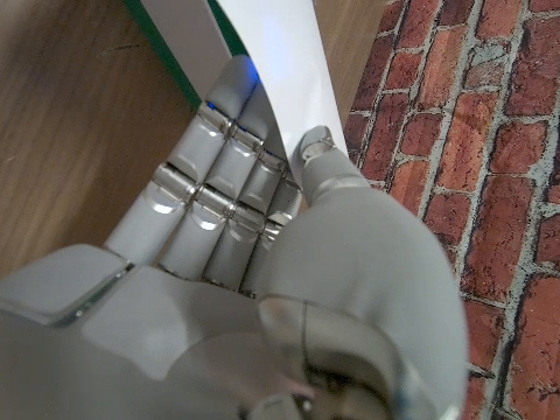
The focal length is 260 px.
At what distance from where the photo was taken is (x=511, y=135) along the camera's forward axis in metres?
0.484

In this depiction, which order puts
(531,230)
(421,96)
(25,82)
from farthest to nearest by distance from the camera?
(421,96) > (531,230) > (25,82)

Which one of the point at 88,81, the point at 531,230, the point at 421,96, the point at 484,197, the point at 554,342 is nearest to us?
the point at 88,81

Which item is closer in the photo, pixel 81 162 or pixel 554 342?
pixel 81 162

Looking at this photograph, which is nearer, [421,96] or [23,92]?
[23,92]

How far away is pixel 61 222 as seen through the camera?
0.180 m

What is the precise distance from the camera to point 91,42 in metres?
0.177

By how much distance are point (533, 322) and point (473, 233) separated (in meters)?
0.132

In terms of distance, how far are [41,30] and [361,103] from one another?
594 millimetres

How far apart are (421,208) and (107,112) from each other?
0.512 meters

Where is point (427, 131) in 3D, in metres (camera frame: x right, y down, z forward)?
(0.282, -0.141, 0.547)

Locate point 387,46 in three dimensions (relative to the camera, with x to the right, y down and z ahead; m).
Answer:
(0.242, -0.346, 0.639)

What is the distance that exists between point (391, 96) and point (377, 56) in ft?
0.372

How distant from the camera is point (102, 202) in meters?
0.202

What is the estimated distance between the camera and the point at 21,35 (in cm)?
14.5

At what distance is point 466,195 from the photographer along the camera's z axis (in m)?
0.488

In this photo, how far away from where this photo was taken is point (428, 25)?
2.005 ft

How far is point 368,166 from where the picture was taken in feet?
1.897

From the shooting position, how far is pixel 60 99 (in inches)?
6.56

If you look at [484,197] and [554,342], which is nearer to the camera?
[554,342]

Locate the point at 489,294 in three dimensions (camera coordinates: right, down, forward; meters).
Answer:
(0.317, 0.121, 0.434)

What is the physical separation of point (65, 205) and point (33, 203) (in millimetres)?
20

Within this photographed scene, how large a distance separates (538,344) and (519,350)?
0.022 meters
